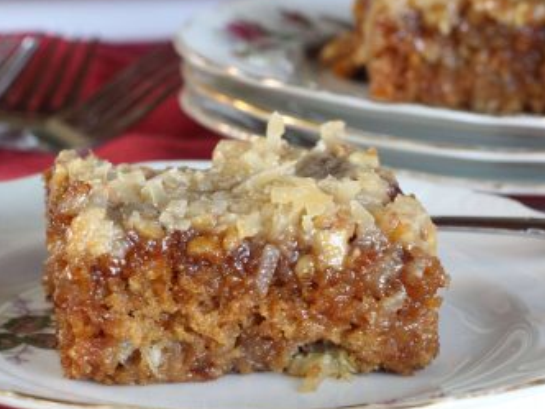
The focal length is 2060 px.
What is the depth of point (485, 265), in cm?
41.3
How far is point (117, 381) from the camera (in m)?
0.365
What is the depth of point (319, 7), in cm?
61.2
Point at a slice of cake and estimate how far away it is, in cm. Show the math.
Pixel: (238, 265)
Edges: (48, 265), (442, 271)
Size in the image = √((442 - 48)² + (271 - 265)²) = 394 px
Real size ≈ 7.0 cm
Depth = focal length × real size / size in the image = 2060 × 7.0 / 394 = 36.6 cm
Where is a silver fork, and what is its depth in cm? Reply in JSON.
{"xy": [10, 107], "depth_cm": 56.6}
